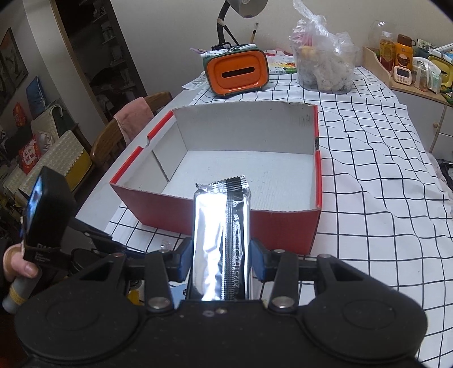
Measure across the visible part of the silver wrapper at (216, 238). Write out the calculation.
True size ~ 3.7 cm
Endpoints: (193, 238), (249, 238)
Size in the image = 249 - 193 = 56 px
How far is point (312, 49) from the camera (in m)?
0.448
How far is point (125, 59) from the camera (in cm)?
220.3
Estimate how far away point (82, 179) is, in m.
1.653
